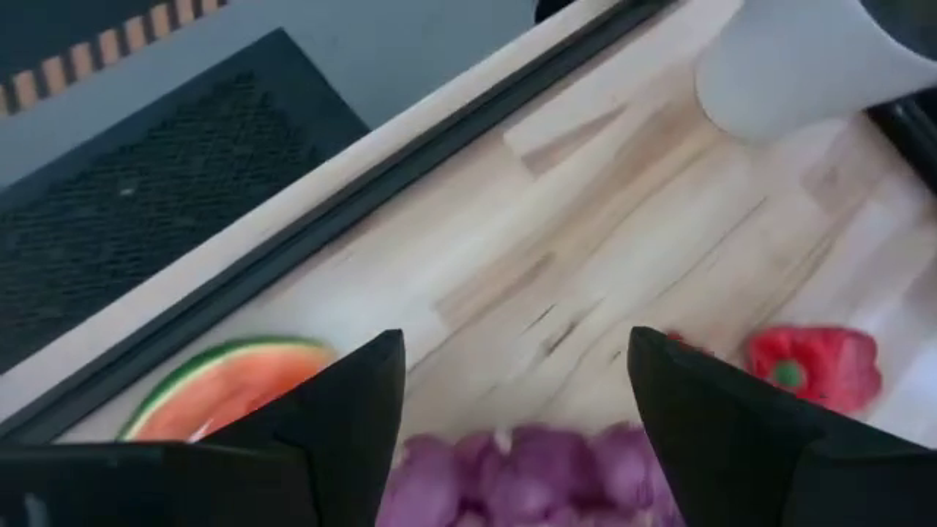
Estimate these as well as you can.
### To put the slice at pixel (220, 388) at the image centre by sliding the object itself, should it move left or right?
right

### Treating the image as a 2D array with row 0 at the bottom, is the grapes at pixel (511, 469) in a higher-numbered row than the slice at pixel (220, 388)?
no

### Were the photo reflected across its vertical midline, where would the slice at pixel (220, 388) end up, right or left?
right

